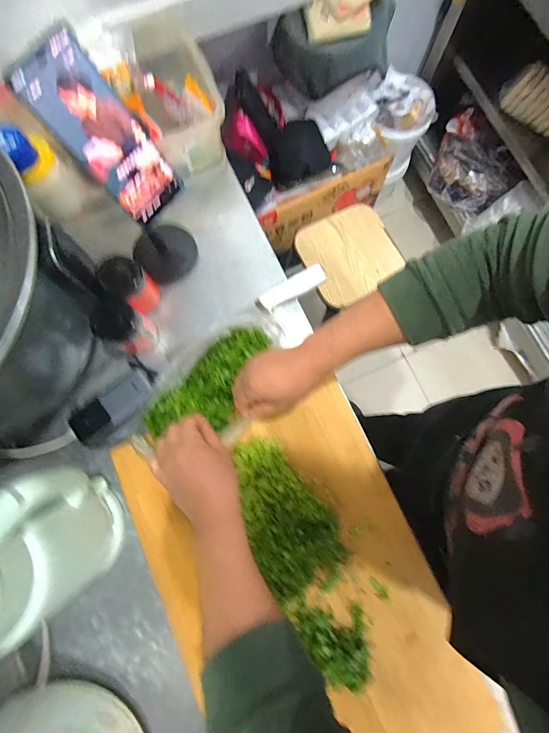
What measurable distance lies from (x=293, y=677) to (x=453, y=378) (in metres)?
1.195

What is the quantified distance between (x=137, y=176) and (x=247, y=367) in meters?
0.256

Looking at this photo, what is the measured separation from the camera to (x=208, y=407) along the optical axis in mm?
507

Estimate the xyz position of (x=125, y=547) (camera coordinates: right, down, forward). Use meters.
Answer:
(-0.229, 0.277, 0.536)

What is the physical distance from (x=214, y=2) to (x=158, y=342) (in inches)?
24.07

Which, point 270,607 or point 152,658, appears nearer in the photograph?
point 270,607

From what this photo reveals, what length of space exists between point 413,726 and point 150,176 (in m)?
0.765

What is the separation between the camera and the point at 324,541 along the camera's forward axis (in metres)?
0.483

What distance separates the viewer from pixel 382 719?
0.469 meters

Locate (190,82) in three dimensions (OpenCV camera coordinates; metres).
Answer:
(-0.139, -0.471, 0.564)

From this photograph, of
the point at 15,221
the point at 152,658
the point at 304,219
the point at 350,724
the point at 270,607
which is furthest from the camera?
the point at 304,219

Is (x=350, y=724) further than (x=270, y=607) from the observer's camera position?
Yes

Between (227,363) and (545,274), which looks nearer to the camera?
(545,274)

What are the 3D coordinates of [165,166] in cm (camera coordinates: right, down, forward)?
(-12.4, -22.8, 38.8)

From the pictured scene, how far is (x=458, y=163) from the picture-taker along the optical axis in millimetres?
1212

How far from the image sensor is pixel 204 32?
638mm

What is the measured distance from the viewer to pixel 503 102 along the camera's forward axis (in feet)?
3.314

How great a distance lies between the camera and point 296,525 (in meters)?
0.487

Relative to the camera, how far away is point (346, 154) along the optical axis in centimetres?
99.4

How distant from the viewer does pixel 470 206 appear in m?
1.249

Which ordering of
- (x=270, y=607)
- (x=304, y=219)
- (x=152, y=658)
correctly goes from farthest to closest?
(x=304, y=219)
(x=152, y=658)
(x=270, y=607)

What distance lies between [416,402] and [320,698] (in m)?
1.159
